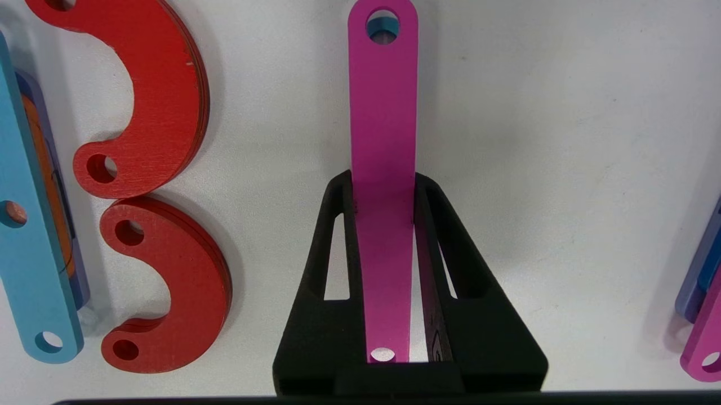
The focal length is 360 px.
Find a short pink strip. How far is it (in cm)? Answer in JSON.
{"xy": [383, 141], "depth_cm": 10.5}
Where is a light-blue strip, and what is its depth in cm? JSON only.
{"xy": [31, 236], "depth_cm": 11.9}
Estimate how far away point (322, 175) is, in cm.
12.5
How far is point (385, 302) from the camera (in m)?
0.12
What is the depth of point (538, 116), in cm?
11.9
